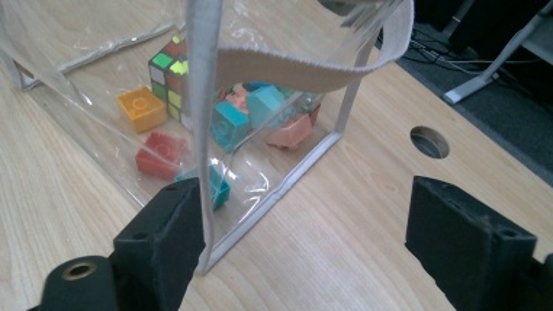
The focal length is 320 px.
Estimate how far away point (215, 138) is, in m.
0.294
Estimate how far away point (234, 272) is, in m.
0.237
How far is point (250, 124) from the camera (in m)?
0.292
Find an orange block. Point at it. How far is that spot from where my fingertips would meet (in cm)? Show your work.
Where the fingertips would meet: at (303, 192), depth: about 11.2 cm
Orange block: at (142, 106), depth: about 28.0 cm
Ahead = object depth - fingertip depth = 28.0 - 11.2 = 16.8 cm
Right of the fingertips: about -12.9 cm
Down from the fingertips: about -6.7 cm
Distance = sqrt(ahead^2 + right^2 + down^2) = sqrt(16.8^2 + (-12.9)^2 + (-6.7)^2) = 22.2 cm
